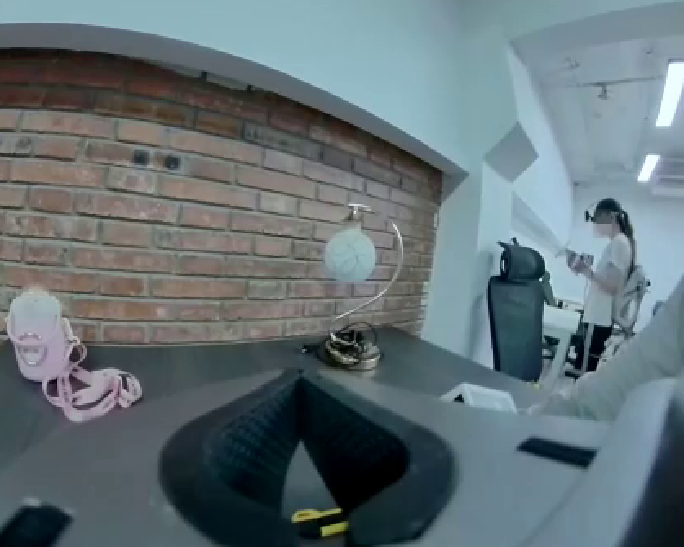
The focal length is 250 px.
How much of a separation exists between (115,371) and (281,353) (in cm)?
38.4

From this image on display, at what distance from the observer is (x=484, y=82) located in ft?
2.76

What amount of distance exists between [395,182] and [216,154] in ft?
2.10

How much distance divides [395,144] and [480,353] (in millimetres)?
1019

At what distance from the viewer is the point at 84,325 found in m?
0.38

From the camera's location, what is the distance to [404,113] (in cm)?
67.1

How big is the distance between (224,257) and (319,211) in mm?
302

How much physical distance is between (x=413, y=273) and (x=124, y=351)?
39.80 inches

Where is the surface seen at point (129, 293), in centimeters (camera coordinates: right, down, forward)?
(-47.1, 5.5, 43.4)

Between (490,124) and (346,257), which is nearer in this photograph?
(346,257)

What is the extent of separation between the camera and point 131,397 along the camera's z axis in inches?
11.72

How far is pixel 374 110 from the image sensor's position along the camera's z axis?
0.60 meters

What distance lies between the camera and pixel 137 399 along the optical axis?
1.017 feet

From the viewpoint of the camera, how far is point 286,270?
2.207 ft

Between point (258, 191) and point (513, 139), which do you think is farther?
point (513, 139)

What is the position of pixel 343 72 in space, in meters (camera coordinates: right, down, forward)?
(0.020, -0.512, 0.518)

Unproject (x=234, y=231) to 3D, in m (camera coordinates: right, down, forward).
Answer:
(-0.265, -0.103, 0.563)

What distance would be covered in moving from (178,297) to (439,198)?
109.0cm

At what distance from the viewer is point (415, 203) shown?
0.98 metres

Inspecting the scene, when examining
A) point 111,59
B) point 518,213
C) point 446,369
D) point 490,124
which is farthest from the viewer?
point 518,213

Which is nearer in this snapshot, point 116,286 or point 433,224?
point 116,286

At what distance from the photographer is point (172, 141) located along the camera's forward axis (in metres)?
0.43

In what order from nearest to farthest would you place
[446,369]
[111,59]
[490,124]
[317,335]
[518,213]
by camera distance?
[111,59] → [446,369] → [317,335] → [490,124] → [518,213]
